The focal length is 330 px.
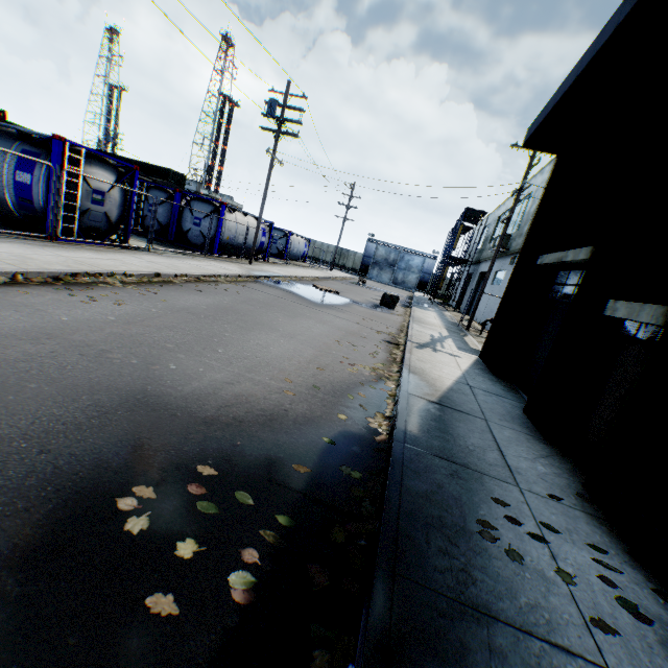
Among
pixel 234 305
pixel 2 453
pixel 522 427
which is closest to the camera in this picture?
pixel 2 453

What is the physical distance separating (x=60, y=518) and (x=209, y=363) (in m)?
3.09

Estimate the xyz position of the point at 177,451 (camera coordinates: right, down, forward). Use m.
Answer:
(-1.45, 1.09, 3.11)

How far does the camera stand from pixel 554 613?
7.55 ft

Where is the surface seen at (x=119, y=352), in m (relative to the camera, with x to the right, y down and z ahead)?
(-3.04, 0.26, 4.73)

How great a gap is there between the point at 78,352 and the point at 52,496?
2.66 meters

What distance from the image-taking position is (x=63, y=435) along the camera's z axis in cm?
291

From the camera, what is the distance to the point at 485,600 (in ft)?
7.37

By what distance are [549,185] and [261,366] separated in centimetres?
979

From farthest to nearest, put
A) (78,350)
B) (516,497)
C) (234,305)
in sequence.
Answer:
1. (234,305)
2. (78,350)
3. (516,497)

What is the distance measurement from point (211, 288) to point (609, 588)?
35.8ft

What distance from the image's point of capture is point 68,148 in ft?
32.6

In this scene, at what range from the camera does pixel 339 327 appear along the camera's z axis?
1062cm

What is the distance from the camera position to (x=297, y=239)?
121 ft

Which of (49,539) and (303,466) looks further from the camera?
(303,466)

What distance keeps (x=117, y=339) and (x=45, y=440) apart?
2619mm

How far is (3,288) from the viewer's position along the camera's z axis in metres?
5.86

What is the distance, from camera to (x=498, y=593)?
233cm

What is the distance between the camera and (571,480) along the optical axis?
14.1ft

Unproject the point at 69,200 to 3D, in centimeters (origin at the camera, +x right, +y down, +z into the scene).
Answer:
(-835, -420, 1054)

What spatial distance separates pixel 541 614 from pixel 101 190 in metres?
14.6

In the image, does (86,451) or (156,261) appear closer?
(86,451)

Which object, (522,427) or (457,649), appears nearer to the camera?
(457,649)
